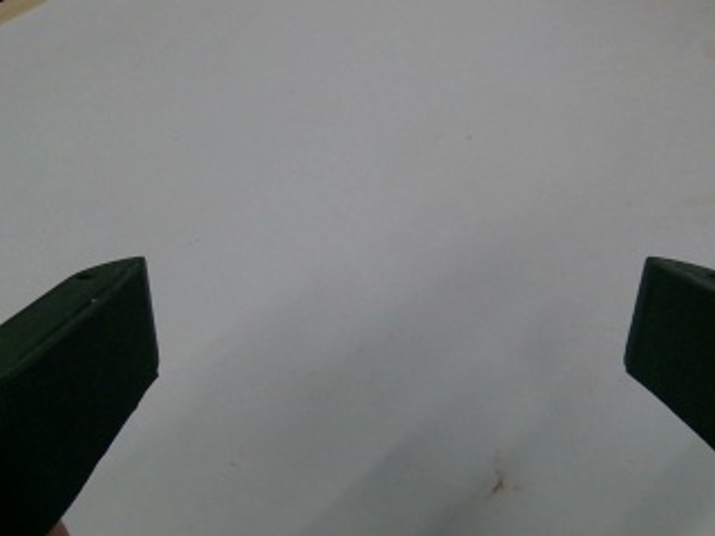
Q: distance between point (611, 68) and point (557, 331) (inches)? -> approximately 5.0 in
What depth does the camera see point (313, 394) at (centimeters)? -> approximately 14.9 cm
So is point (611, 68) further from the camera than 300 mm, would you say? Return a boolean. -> false
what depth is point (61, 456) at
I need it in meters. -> approximately 0.066 m
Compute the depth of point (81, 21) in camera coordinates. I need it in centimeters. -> approximately 29.5 cm
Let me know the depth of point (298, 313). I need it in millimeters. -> approximately 165 mm
